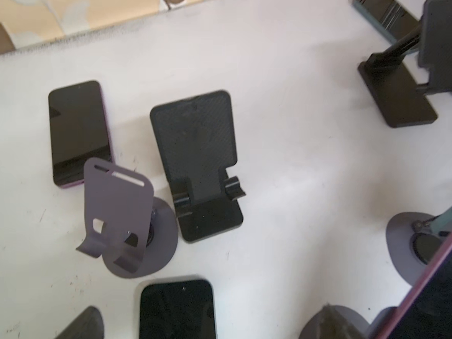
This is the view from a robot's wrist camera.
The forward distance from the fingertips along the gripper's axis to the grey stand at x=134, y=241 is 115 mm.
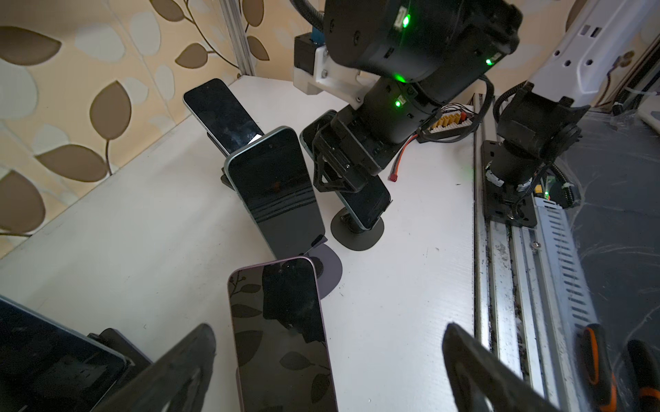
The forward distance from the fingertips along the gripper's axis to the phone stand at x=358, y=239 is 232 mm.
